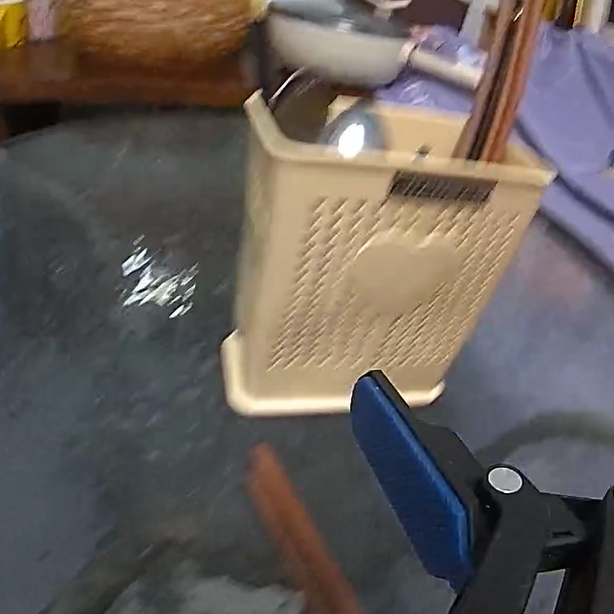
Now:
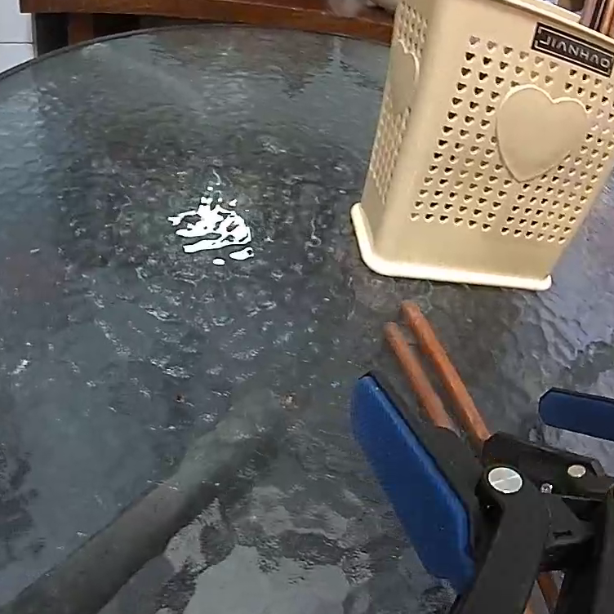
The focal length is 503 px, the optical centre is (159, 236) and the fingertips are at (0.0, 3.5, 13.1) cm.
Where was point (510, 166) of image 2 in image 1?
[374, 308]
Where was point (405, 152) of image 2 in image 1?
[257, 309]
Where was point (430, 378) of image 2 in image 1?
[283, 522]
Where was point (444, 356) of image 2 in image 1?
[297, 501]
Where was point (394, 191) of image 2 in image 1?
[252, 342]
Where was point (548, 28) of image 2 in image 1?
[407, 175]
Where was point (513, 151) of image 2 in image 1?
[374, 297]
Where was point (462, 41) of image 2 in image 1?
[306, 207]
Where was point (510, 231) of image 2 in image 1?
[384, 361]
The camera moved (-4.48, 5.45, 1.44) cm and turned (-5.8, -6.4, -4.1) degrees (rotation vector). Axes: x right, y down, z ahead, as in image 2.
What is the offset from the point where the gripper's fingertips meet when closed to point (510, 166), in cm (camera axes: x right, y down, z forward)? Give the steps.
In image 1: (374, 308)
Lens distortion: too large to triangulate
Depth ≈ 19.5 cm
Right of the camera ≈ 16.7 cm
Down from the camera ≈ -3.3 cm
Offset = (right, down, depth) - fingertips = (16.7, -3.3, 19.5) - (0.0, 3.5, 13.1) = (16.7, -6.8, 6.4) cm
Between the fingers? no
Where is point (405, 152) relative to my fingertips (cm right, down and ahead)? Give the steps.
In image 1: (257, 309)
Lens distortion: too large to triangulate
Depth ≈ 21.2 cm
Right of the camera ≈ 11.4 cm
Down from the camera ≈ -3.9 cm
Offset = (right, down, depth) - fingertips = (11.4, -3.9, 21.2) - (0.0, 3.5, 13.1) = (11.4, -7.4, 8.1) cm
Between the fingers? no
